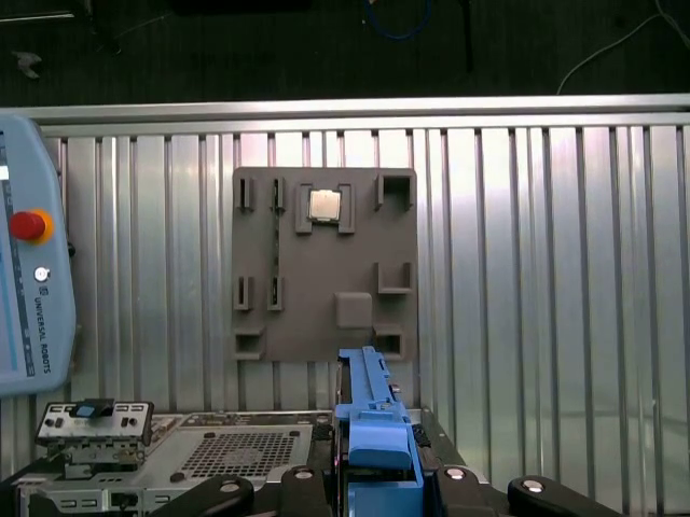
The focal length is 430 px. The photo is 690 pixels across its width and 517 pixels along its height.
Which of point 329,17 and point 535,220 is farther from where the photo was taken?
point 329,17

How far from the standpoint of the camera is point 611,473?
482 millimetres

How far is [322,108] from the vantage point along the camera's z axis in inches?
19.16

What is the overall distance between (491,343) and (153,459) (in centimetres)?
36.0

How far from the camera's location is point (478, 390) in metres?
0.483

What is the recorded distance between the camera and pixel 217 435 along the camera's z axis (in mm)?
405

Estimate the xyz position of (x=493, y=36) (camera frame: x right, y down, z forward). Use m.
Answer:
(0.468, -0.719, 1.336)

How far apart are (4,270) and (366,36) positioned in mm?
1215

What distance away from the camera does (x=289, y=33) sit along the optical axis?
1321mm

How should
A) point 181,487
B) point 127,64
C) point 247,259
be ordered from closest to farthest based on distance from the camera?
point 181,487
point 247,259
point 127,64

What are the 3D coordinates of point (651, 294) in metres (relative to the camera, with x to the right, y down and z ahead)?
(0.355, 0.036, 0.489)

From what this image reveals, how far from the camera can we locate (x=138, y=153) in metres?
0.484

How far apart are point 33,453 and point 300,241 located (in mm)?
385

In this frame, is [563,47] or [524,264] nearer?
[524,264]

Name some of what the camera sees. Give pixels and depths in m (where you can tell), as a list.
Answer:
- blue rail (372,409)
- grey holder (325,312): 0.474 m
- ribbed metal bench (539,270): 0.488 m
- control pendant (27,292): 0.440 m
- small square processor chip (325,206): 0.465 m

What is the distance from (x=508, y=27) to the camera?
4.390ft

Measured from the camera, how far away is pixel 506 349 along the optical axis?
0.485 m

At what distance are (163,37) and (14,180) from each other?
1.093 m
